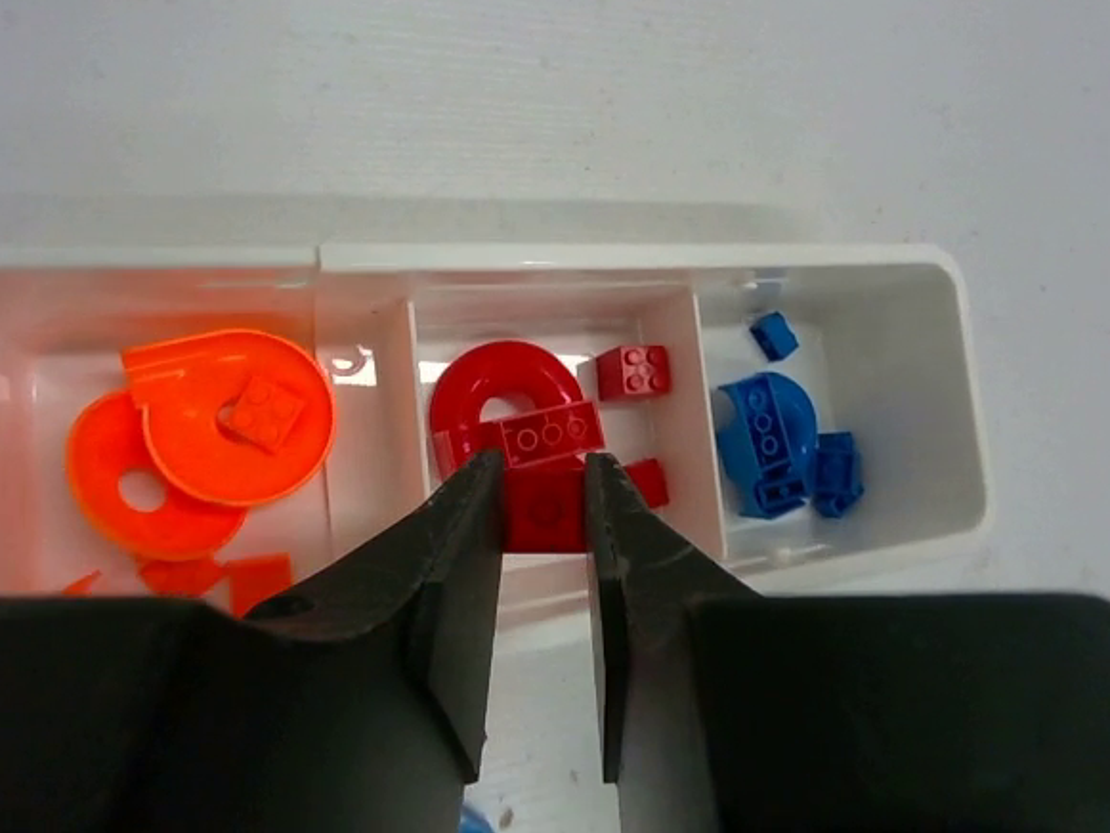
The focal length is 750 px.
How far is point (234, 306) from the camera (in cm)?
18.6
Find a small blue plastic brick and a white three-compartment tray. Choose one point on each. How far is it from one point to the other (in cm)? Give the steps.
Small blue plastic brick: at (837, 457), depth ~ 27.3 cm
White three-compartment tray: at (883, 365), depth ~ 26.7 cm
Difference in the image plane ~ 3.6 cm
Depth difference = 27.3 - 26.7 = 0.6 cm
Distance = sqrt(difference in the image plane**2 + depth difference**2) = sqrt(3.6**2 + 0.6**2) = 3.6 cm
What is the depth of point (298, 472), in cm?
20.2
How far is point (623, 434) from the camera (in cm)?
25.3
